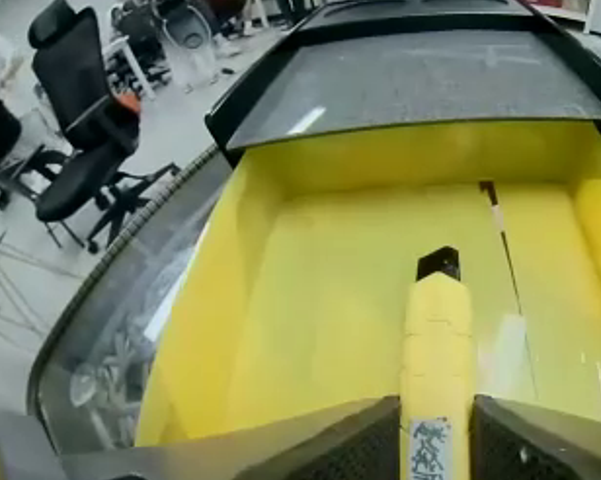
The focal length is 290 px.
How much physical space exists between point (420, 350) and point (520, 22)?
25.3 centimetres

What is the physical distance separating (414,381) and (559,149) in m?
0.142

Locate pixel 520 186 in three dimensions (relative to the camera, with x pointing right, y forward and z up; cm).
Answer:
(12.5, 14.0, 3.5)

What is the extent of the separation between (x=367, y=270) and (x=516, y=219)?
0.287 feet

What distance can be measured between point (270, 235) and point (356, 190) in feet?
0.193

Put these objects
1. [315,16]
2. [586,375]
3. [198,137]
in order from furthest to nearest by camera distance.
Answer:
1. [198,137]
2. [315,16]
3. [586,375]

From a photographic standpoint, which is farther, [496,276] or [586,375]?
[496,276]

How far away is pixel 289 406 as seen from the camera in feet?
0.424

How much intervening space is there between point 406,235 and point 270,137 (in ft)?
0.285

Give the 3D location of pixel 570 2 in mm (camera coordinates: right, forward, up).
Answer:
(2281, 1618, 2489)

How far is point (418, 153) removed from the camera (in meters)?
0.148

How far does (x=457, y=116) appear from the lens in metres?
0.114

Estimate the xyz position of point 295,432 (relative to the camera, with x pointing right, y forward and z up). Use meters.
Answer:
(-0.005, 0.079, -0.054)

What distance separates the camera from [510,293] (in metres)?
0.111

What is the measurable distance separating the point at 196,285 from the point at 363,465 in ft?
0.317

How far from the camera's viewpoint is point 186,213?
0.270 m

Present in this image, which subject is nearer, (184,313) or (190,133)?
(184,313)

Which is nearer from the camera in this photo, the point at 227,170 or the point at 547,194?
the point at 547,194

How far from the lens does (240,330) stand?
6.28 inches

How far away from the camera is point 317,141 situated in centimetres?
16.0

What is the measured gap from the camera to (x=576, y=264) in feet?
0.332

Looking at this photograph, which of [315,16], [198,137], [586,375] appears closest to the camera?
[586,375]

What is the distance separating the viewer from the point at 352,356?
12.9cm
